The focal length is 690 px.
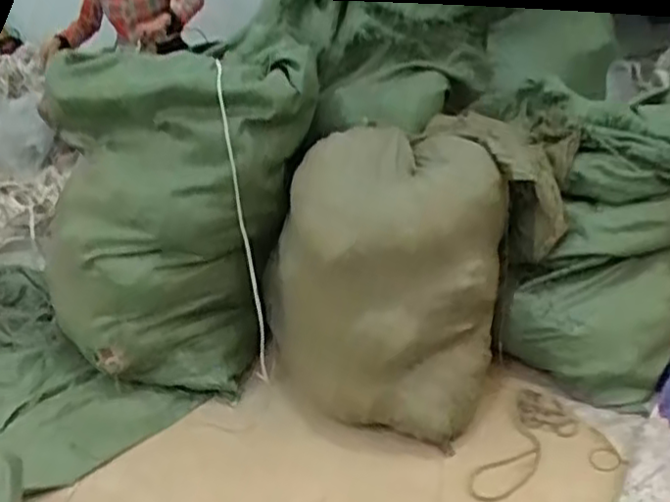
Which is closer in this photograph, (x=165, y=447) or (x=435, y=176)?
(x=435, y=176)

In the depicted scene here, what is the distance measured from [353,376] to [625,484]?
1.429 feet

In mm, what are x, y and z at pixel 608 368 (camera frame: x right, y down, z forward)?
(457, 195, 1155)

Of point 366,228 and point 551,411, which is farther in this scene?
point 551,411

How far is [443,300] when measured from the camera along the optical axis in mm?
1103

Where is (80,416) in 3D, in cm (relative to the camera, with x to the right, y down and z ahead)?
(-49.6, 32.2, 135.0)

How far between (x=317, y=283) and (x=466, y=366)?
288 millimetres

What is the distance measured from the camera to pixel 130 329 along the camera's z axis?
4.390 feet

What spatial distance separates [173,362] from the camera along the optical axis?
1.36 m

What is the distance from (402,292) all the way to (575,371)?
35.6cm

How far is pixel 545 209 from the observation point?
123.2 centimetres

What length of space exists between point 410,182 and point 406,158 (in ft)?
0.37

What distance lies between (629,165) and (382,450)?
0.62 metres

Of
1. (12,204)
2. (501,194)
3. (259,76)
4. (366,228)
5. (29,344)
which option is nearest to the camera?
(366,228)

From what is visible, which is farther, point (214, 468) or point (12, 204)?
point (12, 204)

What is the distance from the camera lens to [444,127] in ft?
4.71

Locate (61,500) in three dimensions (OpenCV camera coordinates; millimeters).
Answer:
(-460, 419, 1162)

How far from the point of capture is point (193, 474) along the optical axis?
125.6 centimetres

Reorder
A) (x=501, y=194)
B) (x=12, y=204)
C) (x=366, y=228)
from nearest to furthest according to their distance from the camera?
(x=366, y=228), (x=501, y=194), (x=12, y=204)

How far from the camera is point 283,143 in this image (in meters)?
1.40

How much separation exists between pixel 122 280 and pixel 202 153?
0.923 feet

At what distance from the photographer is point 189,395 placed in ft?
4.58

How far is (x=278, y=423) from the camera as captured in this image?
4.206 feet
